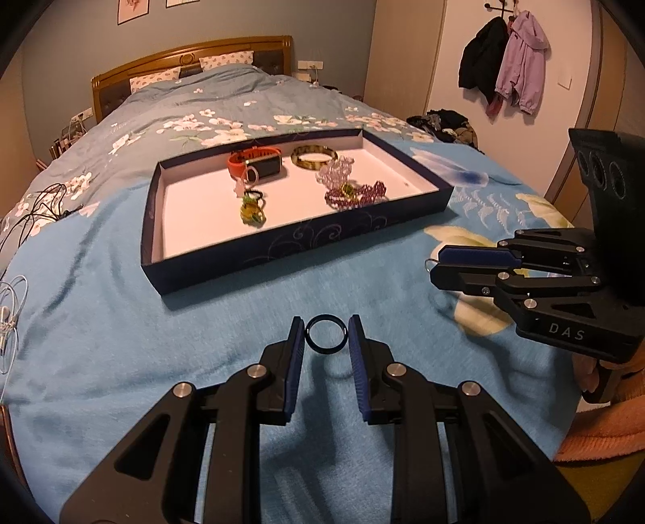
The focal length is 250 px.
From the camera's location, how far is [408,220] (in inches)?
9.31

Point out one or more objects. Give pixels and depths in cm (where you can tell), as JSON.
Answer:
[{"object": "black ring", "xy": [327, 351]}, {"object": "dark blue tray", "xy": [282, 242], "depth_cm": 17.6}]

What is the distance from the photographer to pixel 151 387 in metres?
0.106

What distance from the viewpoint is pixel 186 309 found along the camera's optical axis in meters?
0.148

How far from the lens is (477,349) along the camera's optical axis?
5.68 inches

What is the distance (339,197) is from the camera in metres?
0.249

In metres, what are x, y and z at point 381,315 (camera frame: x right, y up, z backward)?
(0.038, -0.037, -0.161)

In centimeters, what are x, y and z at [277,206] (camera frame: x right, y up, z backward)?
(-4.6, 5.1, -23.2)

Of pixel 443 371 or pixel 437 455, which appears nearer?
pixel 437 455

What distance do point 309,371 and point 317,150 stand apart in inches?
11.51

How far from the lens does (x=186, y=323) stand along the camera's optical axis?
141mm

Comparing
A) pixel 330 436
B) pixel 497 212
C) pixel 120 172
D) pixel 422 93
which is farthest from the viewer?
pixel 422 93

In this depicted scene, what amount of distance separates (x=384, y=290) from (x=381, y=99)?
2.556m

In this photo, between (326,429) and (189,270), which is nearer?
(326,429)

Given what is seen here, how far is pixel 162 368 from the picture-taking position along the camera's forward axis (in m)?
0.116

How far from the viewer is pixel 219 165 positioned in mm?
277

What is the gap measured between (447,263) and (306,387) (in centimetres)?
11.9

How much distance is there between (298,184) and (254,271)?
0.421ft
